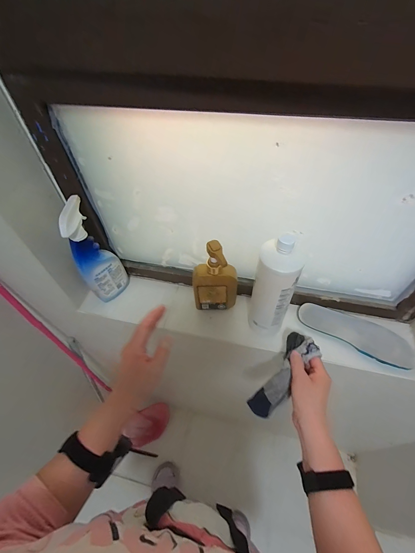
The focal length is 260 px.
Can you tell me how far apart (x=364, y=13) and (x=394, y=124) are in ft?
0.490

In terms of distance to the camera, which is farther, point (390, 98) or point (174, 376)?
point (174, 376)

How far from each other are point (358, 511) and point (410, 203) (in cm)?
43.8

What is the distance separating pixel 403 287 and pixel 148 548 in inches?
23.36

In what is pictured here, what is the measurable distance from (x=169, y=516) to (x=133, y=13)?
0.666 metres

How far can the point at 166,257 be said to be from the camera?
631 mm

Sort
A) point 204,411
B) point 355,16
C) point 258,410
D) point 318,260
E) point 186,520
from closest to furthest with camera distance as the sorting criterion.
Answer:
1. point 355,16
2. point 186,520
3. point 258,410
4. point 318,260
5. point 204,411

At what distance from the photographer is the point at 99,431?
0.364 m

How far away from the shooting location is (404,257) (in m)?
0.473

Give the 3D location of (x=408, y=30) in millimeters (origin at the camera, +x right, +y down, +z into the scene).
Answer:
(265, -324, 341)

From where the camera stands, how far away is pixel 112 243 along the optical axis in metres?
0.617

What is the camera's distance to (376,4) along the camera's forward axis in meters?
0.337

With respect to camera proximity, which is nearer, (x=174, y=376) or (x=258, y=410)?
(x=258, y=410)

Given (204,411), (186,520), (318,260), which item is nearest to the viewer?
(186,520)

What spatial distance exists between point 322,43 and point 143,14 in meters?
0.256

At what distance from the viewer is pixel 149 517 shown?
381mm

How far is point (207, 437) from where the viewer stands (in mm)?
1277

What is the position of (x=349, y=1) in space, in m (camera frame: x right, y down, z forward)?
(0.186, -0.361, 0.340)

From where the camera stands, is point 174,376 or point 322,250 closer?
point 322,250

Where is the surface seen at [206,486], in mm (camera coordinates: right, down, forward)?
(-3, 964, 1189)

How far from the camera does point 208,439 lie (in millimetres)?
1273

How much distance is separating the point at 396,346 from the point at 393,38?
1.746ft

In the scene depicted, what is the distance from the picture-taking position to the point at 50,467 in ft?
1.121
